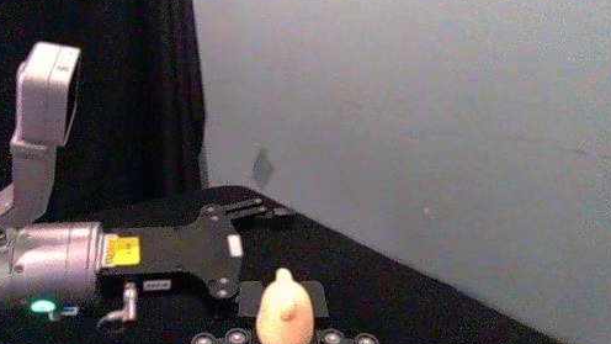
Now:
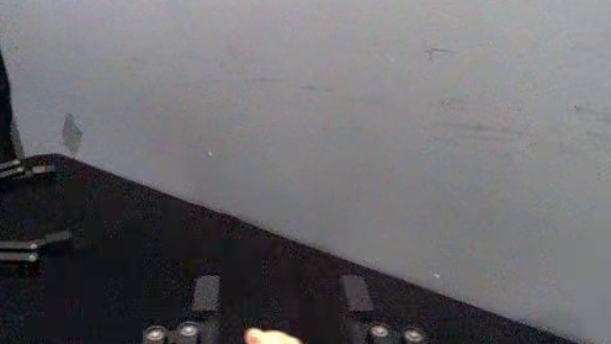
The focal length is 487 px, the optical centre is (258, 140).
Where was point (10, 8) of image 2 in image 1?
[219, 44]
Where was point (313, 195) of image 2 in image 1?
[566, 278]
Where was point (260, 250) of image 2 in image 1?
[491, 332]
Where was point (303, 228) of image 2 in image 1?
[545, 314]
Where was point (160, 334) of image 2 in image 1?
on the gripper
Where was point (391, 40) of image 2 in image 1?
out of view
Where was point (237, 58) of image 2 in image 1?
[480, 111]
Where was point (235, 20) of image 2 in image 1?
[485, 69]
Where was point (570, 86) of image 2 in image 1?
out of view
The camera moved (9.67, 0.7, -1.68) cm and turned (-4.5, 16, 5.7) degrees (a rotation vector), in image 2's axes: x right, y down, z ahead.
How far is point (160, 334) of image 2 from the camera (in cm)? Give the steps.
Same point in image 1: it moves with the camera, so can't triangulate
Depth ≈ 13.5 cm
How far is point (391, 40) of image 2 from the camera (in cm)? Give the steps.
Same point in image 1: out of view, so can't triangulate
Depth ≈ 41.1 cm
